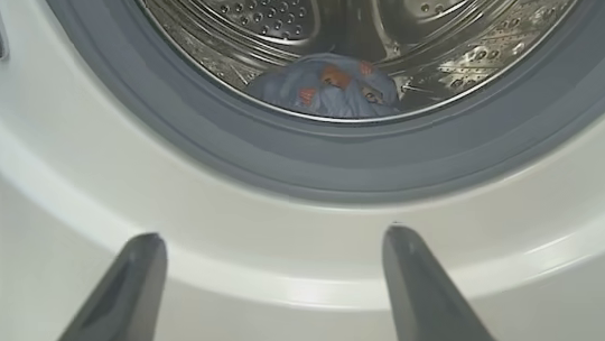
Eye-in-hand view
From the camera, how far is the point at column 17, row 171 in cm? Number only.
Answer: 29.1
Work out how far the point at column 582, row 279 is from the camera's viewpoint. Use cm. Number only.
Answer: 35.2
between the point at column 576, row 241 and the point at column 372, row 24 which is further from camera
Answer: point at column 372, row 24
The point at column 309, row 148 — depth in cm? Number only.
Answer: 32.8
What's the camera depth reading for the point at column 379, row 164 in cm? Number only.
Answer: 32.0
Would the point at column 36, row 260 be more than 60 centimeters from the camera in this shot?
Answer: No.
